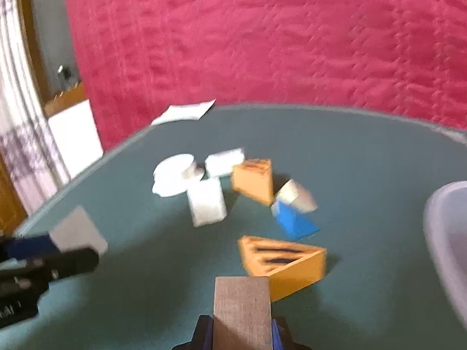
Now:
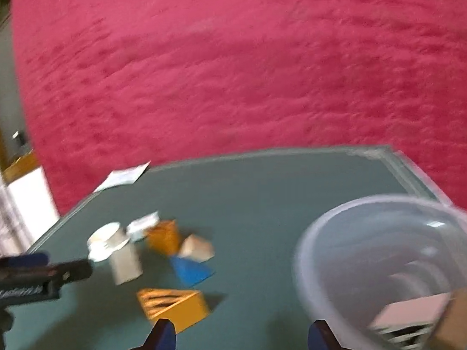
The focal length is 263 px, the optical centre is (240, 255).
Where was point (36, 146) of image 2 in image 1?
[84, 77]
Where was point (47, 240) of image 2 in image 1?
[95, 171]
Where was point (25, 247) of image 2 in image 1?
[62, 182]
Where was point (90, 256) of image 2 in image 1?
[154, 192]
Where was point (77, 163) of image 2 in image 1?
[130, 96]
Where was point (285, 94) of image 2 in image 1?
[372, 55]
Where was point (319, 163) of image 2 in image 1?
[407, 133]
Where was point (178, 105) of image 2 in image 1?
[254, 46]
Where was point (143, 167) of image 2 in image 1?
[208, 105]
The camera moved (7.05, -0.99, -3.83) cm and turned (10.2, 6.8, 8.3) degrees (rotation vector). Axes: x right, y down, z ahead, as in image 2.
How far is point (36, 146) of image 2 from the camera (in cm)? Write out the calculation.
In image 1: (84, 77)
Lens distortion: too large to triangulate
Depth ≈ 75.1 cm
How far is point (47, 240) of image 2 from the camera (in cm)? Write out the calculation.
In image 1: (95, 171)
Lens distortion: too large to triangulate
Depth ≈ 44.6 cm
